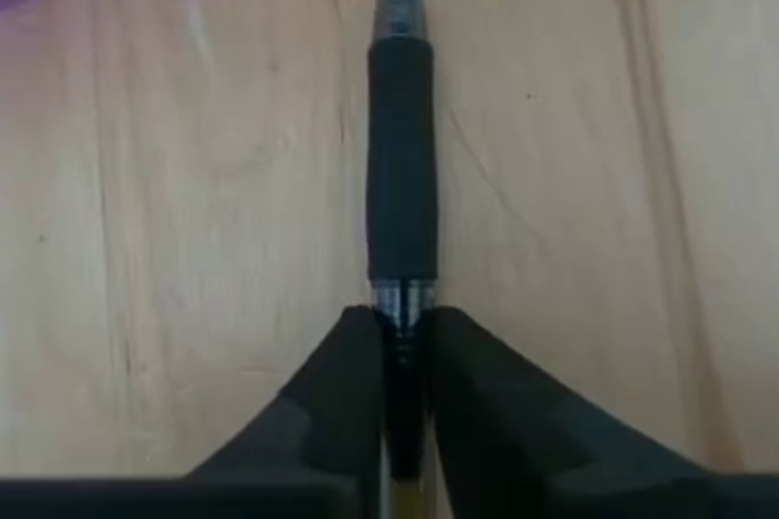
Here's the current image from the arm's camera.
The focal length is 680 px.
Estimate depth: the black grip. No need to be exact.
Seen from the camera, the black grip lies at a depth of 4 inches.
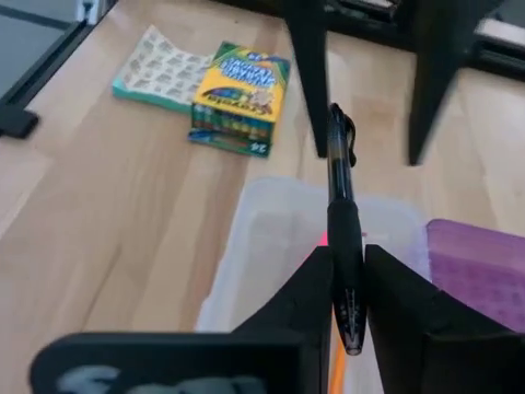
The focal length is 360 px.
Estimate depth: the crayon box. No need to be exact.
Seen from the camera, the crayon box lies at a depth of 12 inches.
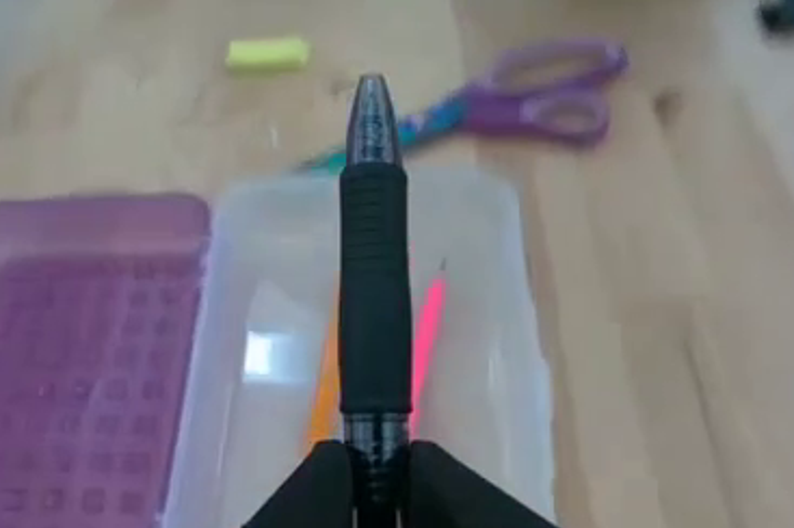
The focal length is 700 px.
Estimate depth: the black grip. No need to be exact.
Seen from the camera, the black grip lies at a depth of 4 inches.
